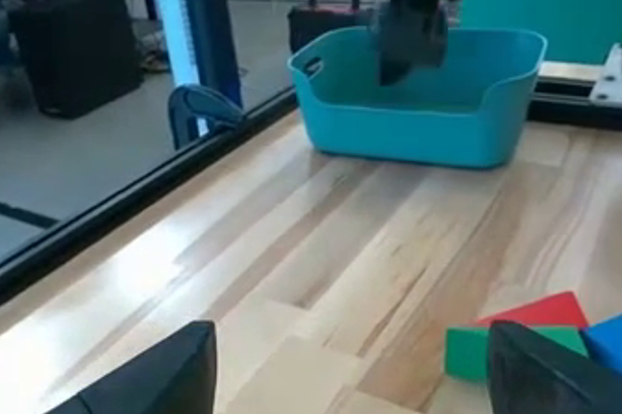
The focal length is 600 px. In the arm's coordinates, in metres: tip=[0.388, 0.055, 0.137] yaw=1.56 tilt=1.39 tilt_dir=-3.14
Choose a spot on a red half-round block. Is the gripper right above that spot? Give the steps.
Red half-round block: pixel (556, 309)
Going straight down, the gripper lands: below the image
Error right in the image ≈ 0.108 m
Error up in the image ≈ 0.160 m
Image right, in the arm's axes = (cos(yaw), sin(yaw)) = (cos(1.56), sin(1.56)) = (0.011, 1.000)
Image up, in the arm's axes = (-sin(yaw), cos(yaw)) = (-1.000, 0.011)
Move = error right * image right + error up * image up = 0.108 * (0.011, 1.000) + 0.160 * (-1.000, 0.011) = (-0.159, 0.110) m
Target = tip + move = (0.388, 0.055) + (-0.159, 0.110) = (0.229, 0.165) m
Length of the move = sqrt((-0.159)^2 + 0.110^2) = 0.193 m
Lined up (within 0.02 m)? 0.193 >= 0.02, so no
